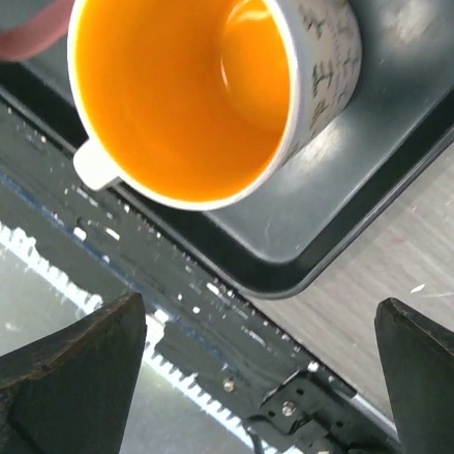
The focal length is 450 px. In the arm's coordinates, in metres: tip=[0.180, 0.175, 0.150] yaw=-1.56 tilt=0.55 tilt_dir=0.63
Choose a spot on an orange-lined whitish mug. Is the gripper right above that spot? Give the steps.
Orange-lined whitish mug: pixel (214, 77)
Spot straight below the gripper: (340, 186)
Gap right in the picture: about -0.066 m
Gap up in the picture: about 0.062 m
Picture right, in the arm's axes = (cos(yaw), sin(yaw)) = (cos(-1.56), sin(-1.56)) = (0.011, -1.000)
Picture up, in the arm's axes = (-sin(yaw), cos(yaw)) = (1.000, 0.011)
Move = gap right * picture right + gap up * picture up = -0.066 * (0.011, -1.000) + 0.062 * (1.000, 0.011) = (0.061, 0.067) m
Goal = tip + move = (0.180, 0.175) + (0.061, 0.067) = (0.241, 0.242) m
Distance to move = sqrt(0.061^2 + 0.067^2) = 0.091 m
Lined up (within 0.02 m)? 0.091 >= 0.02, so no
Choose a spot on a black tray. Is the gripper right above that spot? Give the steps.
Black tray: pixel (452, 46)
Spot straight below the gripper: (340, 186)
Gap right in the picture: about 0.051 m
Gap up in the picture: about 0.078 m
Picture right, in the arm's axes = (cos(yaw), sin(yaw)) = (cos(-1.56), sin(-1.56)) = (0.011, -1.000)
Picture up, in the arm's axes = (-sin(yaw), cos(yaw)) = (1.000, 0.011)
Move = gap right * picture right + gap up * picture up = 0.051 * (0.011, -1.000) + 0.078 * (1.000, 0.011) = (0.079, -0.050) m
Goal = tip + move = (0.180, 0.175) + (0.079, -0.050) = (0.259, 0.125) m
Distance to move = sqrt(0.079^2 + (-0.050)^2) = 0.093 m
Lined up (within 0.02 m)? 0.093 >= 0.02, so no
